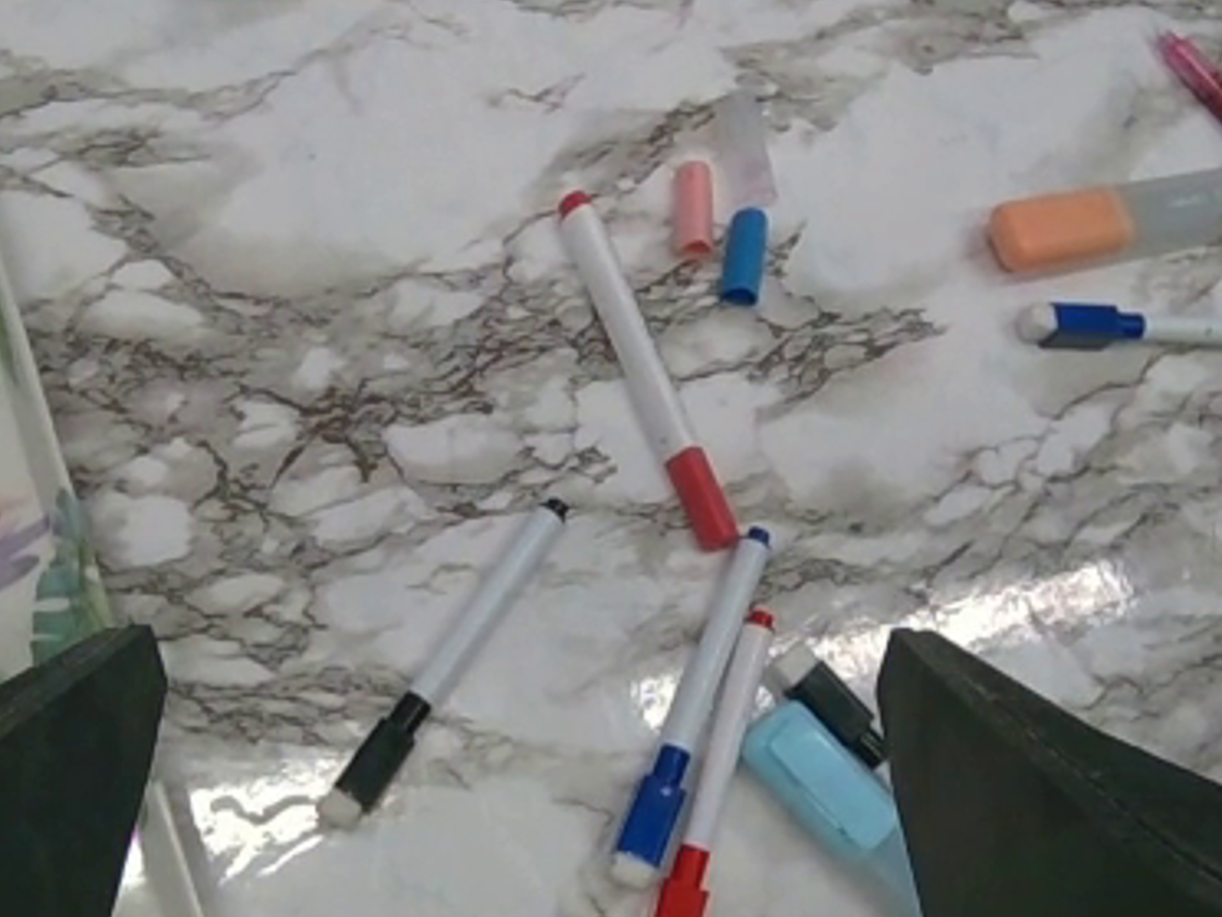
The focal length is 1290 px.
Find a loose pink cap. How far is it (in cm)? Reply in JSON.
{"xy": [698, 205], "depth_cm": 41.8}
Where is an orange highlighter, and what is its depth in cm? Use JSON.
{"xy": [1148, 215], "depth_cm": 43.0}
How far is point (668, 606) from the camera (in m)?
0.384
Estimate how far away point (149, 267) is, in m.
0.395
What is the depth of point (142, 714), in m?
0.147
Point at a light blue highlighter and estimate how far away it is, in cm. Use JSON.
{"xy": [822, 774], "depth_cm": 35.8}
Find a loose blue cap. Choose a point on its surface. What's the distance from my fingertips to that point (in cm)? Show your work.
Where the fingertips would meet: at (518, 661), depth: about 14.9 cm
Loose blue cap: at (740, 258), depth: about 41.4 cm
Forward = object depth - fingertip depth = 41.4 - 14.9 = 26.5 cm
Right of the fingertips: about 6.0 cm
Down from the fingertips: about -9.6 cm
Distance = sqrt(forward^2 + right^2 + down^2) = sqrt(26.5^2 + 6.0^2 + (-9.6)^2) = 28.8 cm
